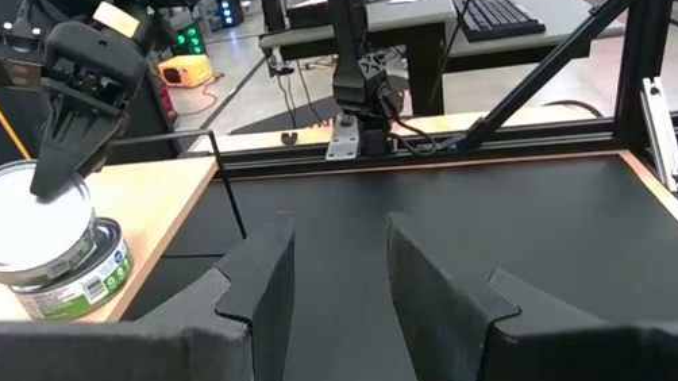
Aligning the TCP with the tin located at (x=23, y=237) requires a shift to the left.
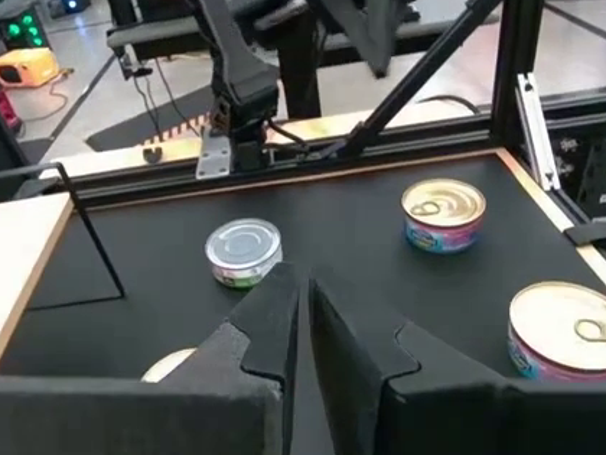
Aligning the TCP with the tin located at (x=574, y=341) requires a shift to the right.
